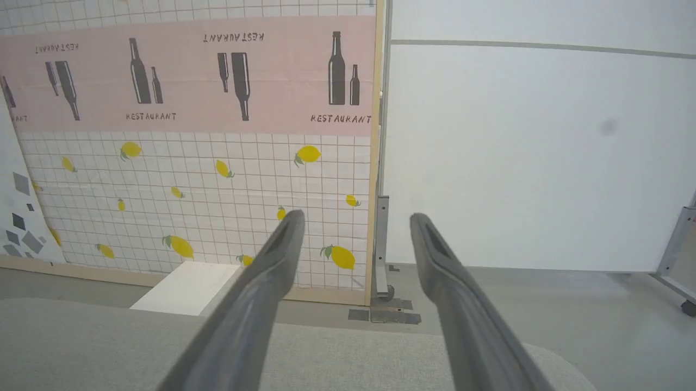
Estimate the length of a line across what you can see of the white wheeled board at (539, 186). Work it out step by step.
Real span: about 79.2 cm
Edge pixels: (536, 268), (545, 49)
Span in pixels = sqrt((545 - 536)^2 + (268 - 49)^2) = 219 px
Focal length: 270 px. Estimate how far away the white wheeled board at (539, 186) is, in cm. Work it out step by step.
Distance = focal length * real span / span in pixels = 270 * 79.2 / 219 = 97.6 cm
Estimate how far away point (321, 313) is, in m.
0.951
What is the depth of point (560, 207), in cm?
97.3
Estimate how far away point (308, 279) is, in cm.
96.4
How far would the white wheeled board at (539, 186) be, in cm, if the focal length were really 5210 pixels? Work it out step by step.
Distance = focal length * real span / span in pixels = 5210 * 79.2 / 219 = 1884.2 cm
